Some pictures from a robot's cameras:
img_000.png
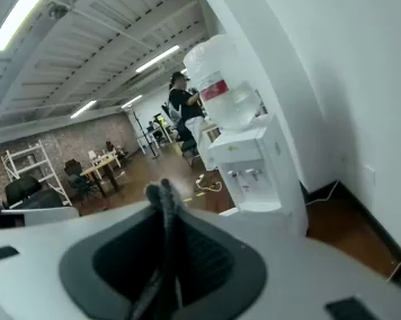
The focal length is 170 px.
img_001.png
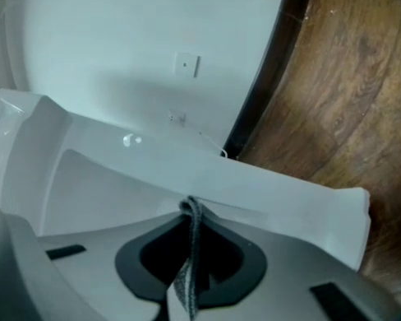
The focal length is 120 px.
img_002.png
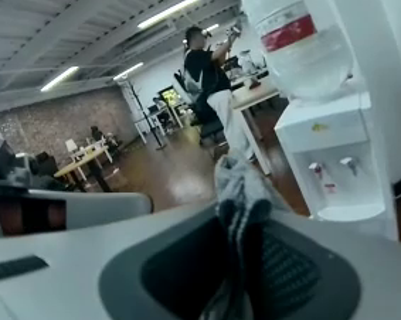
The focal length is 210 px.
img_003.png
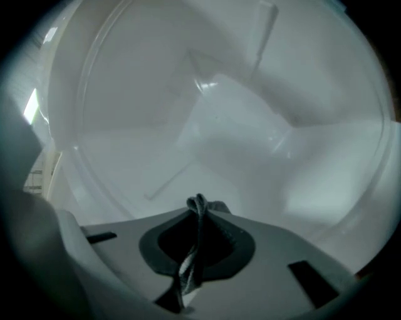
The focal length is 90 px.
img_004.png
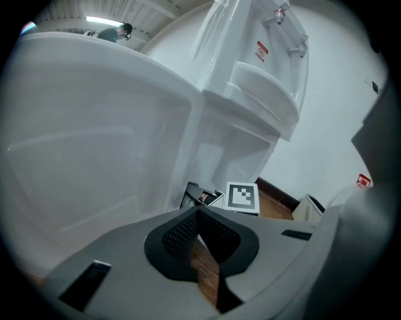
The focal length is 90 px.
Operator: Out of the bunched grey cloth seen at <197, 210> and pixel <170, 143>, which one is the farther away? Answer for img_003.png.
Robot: pixel <170, 143>
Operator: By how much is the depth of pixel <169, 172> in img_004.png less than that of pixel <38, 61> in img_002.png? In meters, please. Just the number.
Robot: 3.19
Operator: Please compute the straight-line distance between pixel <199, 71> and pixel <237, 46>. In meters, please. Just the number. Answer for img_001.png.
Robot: 0.18
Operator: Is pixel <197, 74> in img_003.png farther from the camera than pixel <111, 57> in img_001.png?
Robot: No
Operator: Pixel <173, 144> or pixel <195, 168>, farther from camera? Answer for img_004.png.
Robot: pixel <195, 168>
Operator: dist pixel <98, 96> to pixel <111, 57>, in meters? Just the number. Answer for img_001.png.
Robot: 0.26
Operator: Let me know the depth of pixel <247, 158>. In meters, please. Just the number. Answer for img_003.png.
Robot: 0.17
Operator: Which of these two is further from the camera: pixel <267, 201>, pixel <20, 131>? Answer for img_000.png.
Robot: pixel <20, 131>
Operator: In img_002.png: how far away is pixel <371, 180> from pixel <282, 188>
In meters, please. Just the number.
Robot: 1.17
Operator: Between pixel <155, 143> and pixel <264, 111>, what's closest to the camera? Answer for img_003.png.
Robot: pixel <264, 111>
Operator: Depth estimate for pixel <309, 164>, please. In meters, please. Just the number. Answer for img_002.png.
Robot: 0.66
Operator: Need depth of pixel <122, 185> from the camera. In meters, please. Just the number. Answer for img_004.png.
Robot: 0.11
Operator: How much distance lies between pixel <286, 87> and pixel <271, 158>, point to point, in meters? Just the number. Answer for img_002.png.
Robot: 1.70
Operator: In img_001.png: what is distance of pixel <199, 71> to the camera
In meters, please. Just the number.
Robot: 0.43
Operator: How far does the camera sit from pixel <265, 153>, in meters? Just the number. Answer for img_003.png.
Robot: 0.16
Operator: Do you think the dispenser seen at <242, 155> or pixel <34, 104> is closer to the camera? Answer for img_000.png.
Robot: dispenser seen at <242, 155>
